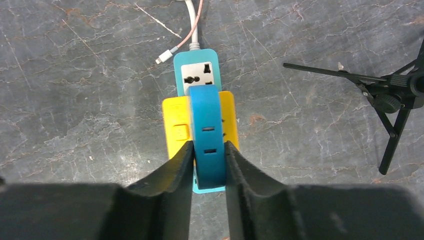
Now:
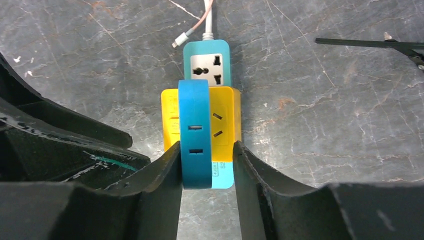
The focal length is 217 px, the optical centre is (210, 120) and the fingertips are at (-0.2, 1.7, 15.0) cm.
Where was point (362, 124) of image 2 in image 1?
[320, 140]
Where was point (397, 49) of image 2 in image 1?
[348, 78]
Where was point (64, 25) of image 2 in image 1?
[32, 28]
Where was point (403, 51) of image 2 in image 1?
[352, 80]
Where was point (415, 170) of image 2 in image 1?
[361, 179]
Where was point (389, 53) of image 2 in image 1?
[341, 80]
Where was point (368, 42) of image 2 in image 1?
[326, 70]
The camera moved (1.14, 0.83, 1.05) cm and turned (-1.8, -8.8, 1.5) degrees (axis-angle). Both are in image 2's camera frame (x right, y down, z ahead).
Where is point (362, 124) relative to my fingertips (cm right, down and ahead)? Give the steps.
In image 1: (320, 140)
Lens distortion: small
Corrected for the turn = (320, 140) rotated by (1.8, 8.8, -1.5) degrees = (366, 131)
Disparity in y = 131 - 124 = 7 px, too small to triangulate
Depth ~ 23.9 cm
Right of the camera ~ 16.9 cm
Down from the camera ~ 0.4 cm
Offset = (right, down, depth) - fingertips = (16.9, 0.4, 23.9) - (-0.2, 1.7, 15.0) = (17.1, -1.3, 8.9) cm
Would the fingertips close on that exact spot? no
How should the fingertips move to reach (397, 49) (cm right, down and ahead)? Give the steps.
In image 1: (348, 78)
Lens distortion: small
Corrected for the turn = (348, 78) rotated by (1.8, 8.8, -1.5) degrees = (400, 61)
Disparity in y = 61 - 49 = 12 px
Pixels from centre = 61 - 120 = -59 px
Depth = (focal length * move down - pixels from centre * move ahead) / disparity = (217 * 0.83 - (-59) * 1.05) / 12 = (180.11 - (-61.95)) / 12 = 242.06 / 12 = 20.2 cm
Right of the camera ~ 17.6 cm
Down from the camera ~ -6.7 cm
Offset = (right, down, depth) - fingertips = (17.6, -6.7, 20.2) - (-0.2, 1.7, 15.0) = (17.8, -8.4, 5.2) cm
Would the fingertips close on that exact spot? no
